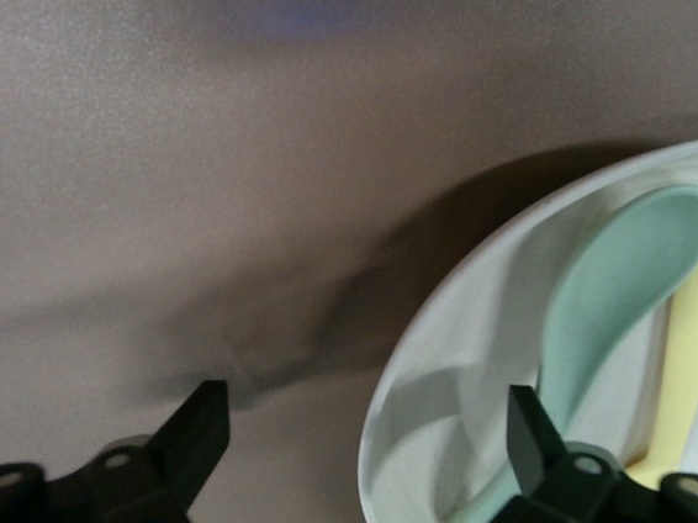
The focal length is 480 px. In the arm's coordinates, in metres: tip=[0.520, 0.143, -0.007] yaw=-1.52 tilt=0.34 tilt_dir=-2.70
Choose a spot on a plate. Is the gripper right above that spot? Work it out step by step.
Plate: at (432, 448)
Spot straight below the gripper: (368, 413)
Gap right in the image ≈ 0.021 m
Gap up in the image ≈ -0.015 m
Image right, in the arm's axes = (cos(yaw), sin(yaw)) = (cos(-1.52), sin(-1.52)) = (0.051, -0.999)
Image up, in the arm's axes = (-sin(yaw), cos(yaw)) = (0.999, 0.051)
Move = gap right × image right + gap up × image up = 0.021 × (0.051, -0.999) + (-0.015) × (0.999, 0.051) = (-0.014, -0.022) m
New position = tip + move = (0.520, 0.143) + (-0.014, -0.022) = (0.506, 0.121) m
Distance to move = √((-0.014)² + (-0.022)²) = 0.026 m
Lined up (within 0.02 m)? 0.026 ≥ 0.02, so no
